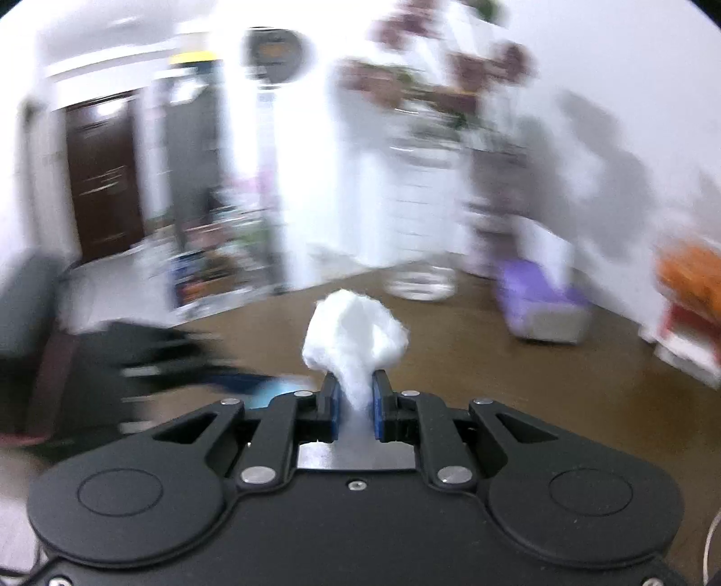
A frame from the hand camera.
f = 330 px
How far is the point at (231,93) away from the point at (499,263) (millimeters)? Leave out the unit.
2233
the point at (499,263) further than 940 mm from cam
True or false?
false
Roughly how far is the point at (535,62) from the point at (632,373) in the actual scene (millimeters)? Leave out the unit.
549
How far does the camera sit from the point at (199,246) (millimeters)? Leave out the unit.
2020
